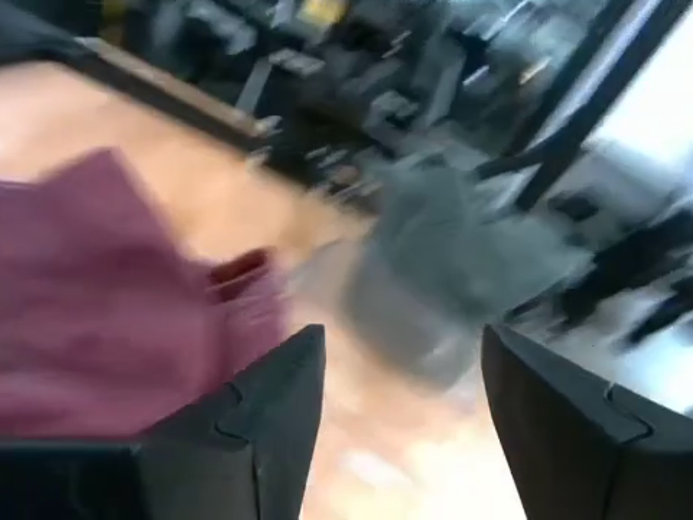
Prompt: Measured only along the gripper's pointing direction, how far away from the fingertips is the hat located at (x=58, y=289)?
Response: That'd be 104mm.

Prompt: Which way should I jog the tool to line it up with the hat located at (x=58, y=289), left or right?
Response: Looks like left.

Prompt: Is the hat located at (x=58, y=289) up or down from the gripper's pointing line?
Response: It's down.

